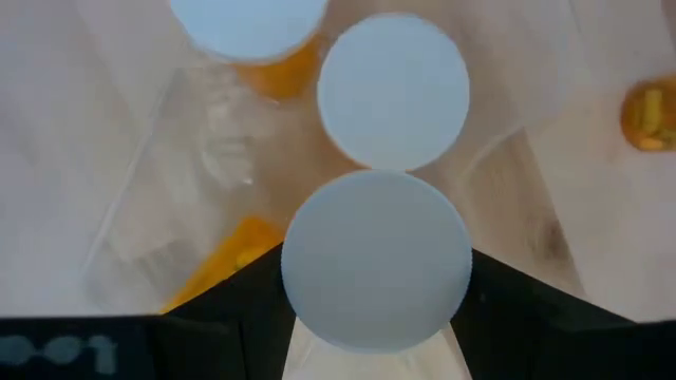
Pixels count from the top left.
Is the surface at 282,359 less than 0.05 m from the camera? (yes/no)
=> No.
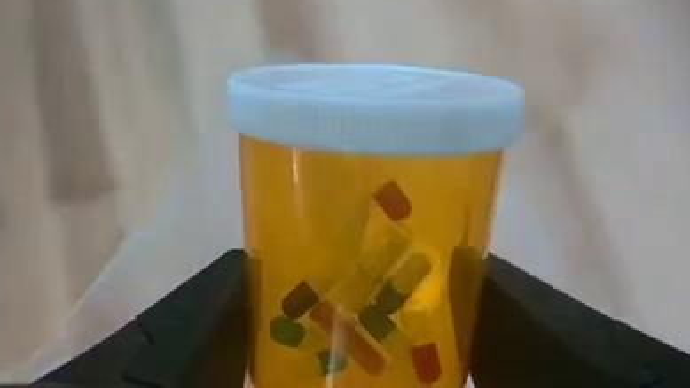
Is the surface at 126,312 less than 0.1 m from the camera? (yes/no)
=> No.
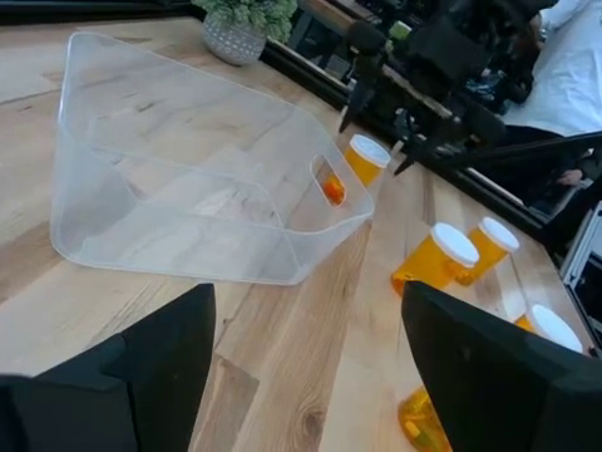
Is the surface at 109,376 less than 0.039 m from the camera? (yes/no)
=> No.
